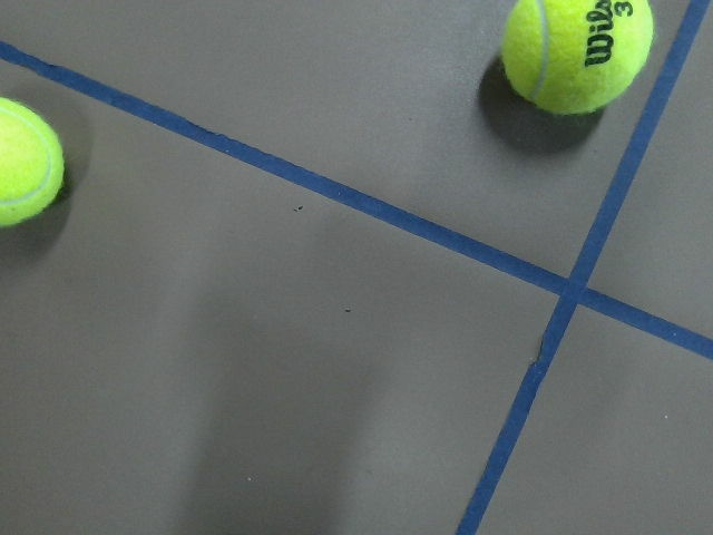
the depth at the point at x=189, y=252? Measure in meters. 0.300m
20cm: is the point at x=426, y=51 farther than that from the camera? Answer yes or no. Yes
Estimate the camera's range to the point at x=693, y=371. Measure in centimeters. 28.0cm
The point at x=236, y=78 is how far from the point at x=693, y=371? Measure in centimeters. 30.4cm
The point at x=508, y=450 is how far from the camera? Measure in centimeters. 28.6cm
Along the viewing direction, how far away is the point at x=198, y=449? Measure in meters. 0.299m
